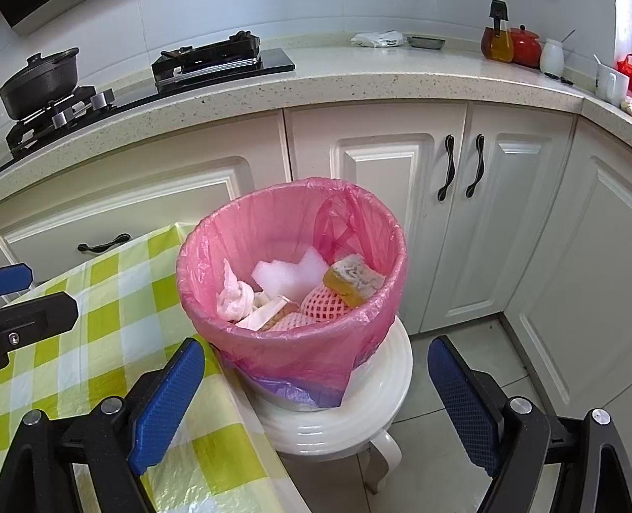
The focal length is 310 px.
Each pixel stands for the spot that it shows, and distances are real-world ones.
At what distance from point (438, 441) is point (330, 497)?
324 millimetres

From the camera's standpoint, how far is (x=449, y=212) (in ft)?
1.87

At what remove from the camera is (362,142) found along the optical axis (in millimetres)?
454

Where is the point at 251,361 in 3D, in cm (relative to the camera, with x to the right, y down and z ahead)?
(-5.8, 9.5, 26.6)

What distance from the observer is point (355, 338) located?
241mm

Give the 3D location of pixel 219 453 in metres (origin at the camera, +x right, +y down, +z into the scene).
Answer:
(-0.084, 0.171, 0.222)

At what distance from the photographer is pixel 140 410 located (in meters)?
0.07

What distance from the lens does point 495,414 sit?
0.224ft

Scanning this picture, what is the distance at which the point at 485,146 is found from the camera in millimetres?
474

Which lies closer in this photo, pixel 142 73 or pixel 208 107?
pixel 208 107

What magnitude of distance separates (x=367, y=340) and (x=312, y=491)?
651mm

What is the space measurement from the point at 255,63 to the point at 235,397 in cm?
54.1

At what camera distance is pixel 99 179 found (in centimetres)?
40.4

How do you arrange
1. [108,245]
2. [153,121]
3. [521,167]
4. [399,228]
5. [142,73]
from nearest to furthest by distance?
[399,228], [153,121], [108,245], [521,167], [142,73]

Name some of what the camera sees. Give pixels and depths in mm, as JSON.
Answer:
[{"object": "pink-lined bin", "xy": [294, 229], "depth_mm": 438}]

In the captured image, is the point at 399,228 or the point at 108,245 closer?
the point at 399,228

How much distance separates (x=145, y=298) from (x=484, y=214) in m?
0.64

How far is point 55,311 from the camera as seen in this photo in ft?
0.33
